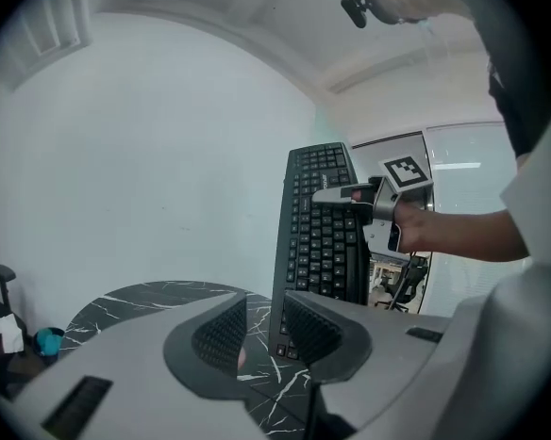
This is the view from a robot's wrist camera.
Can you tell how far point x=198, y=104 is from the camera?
63.9cm
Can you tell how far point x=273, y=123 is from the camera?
98.1cm
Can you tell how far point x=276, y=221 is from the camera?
101.5cm
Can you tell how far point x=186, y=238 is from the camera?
65.2cm
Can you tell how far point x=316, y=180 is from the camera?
28.3cm
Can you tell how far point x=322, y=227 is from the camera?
24.6cm
